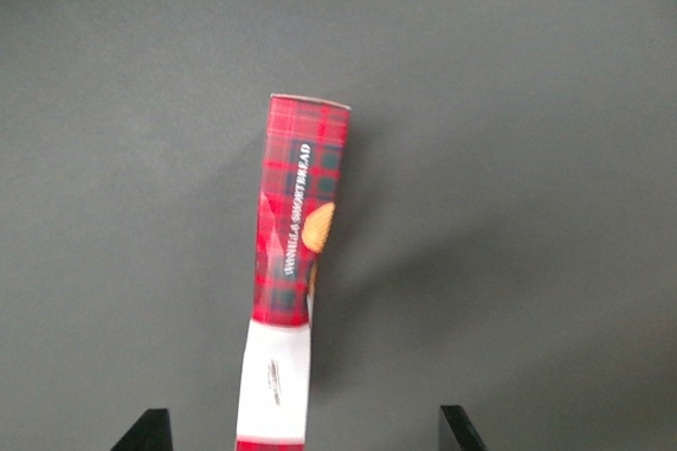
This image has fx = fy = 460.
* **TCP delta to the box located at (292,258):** Left by 1.1 cm, then up by 3.9 cm, then forward by 9.6 cm.
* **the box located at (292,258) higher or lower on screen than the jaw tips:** Higher.
